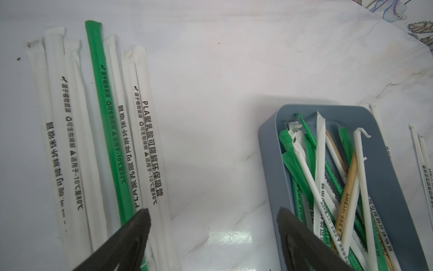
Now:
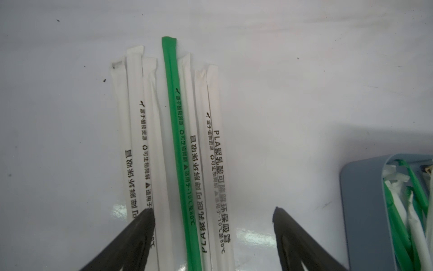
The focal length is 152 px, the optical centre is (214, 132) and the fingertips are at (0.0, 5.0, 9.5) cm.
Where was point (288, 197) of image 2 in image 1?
[216, 153]
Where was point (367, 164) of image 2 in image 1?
[270, 117]
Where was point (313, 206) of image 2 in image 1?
[238, 159]
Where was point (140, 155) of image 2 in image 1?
[63, 126]
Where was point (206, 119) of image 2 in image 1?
[133, 92]
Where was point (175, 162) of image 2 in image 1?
[103, 131]
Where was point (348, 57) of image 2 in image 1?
[259, 43]
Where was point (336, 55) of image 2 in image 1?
[250, 42]
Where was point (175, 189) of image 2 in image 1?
[104, 154]
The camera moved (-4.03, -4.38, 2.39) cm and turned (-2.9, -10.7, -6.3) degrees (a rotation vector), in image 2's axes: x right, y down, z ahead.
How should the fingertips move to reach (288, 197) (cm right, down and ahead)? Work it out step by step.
In image 1: (216, 153)
Lens distortion: small
Corrected for the turn = (216, 153) rotated by (2.9, 10.7, 6.3) degrees = (243, 147)
Shift in y = 147 − 197 = -50 px
Pixels from centre = 147 − 132 = 15 px
Depth = (focal length × move down − pixels from centre × move ahead) ÷ shift = (152 × (-4.38) − 15 × 2.39) ÷ (-50) = (-665.76 − 35.85) ÷ (-50) = -701.61 ÷ (-50) = 14.0 cm
Right of the camera ≈ 6.8 cm
Down from the camera ≈ 5.6 cm
From the fingertips = (right, down, depth) − fingertips = (6.8, 5.6, 14.0) − (0.0, 5.0, 9.5) = (6.8, 0.6, 4.5) cm
Between the fingers? no
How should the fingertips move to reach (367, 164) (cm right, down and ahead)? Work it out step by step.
In image 1: (270, 117)
Lens distortion: small
Corrected for the turn = (270, 117) rotated by (2.9, 10.7, 6.3) degrees = (307, 116)
Shift in x = 307 − 367 = -60 px
Pixels from centre = 307 − 214 = 93 px
Depth = (focal length × move right − pixels from centre × move ahead) ÷ shift = (152 × (-4.03) − 93 × 2.39) ÷ (-60) = (-612.56 − 222.27) ÷ (-60) = -834.83 ÷ (-60) = 13.9 cm
Right of the camera ≈ 14.1 cm
Down from the camera ≈ 2.7 cm
From the fingertips = (right, down, depth) − fingertips = (14.1, 2.7, 13.9) − (0.0, 5.0, 9.5) = (14.1, -2.3, 4.4) cm
Between the fingers? no
